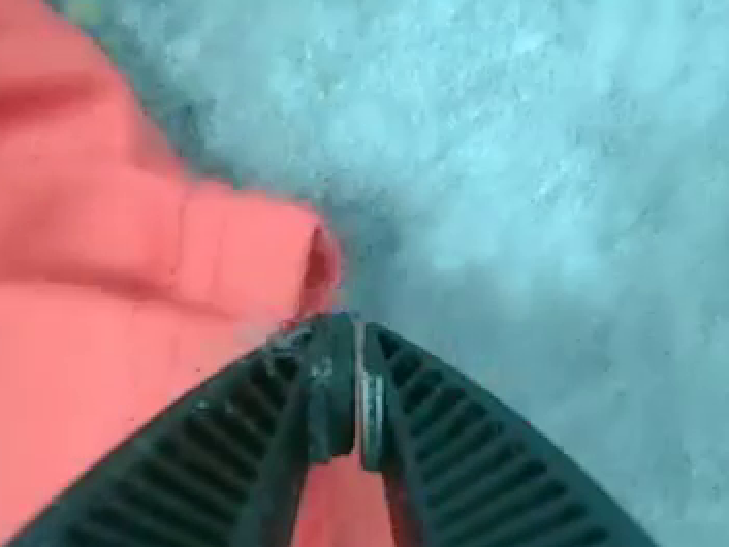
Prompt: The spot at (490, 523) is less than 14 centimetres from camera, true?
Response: Yes.

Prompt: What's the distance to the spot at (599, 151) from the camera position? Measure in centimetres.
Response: 16.0 centimetres.

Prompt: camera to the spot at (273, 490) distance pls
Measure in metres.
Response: 0.104 metres.

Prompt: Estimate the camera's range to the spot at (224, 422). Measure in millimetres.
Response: 111 millimetres.

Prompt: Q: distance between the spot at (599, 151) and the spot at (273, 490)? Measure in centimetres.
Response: 8.7 centimetres.

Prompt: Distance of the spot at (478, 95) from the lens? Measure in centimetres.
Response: 15.3 centimetres.

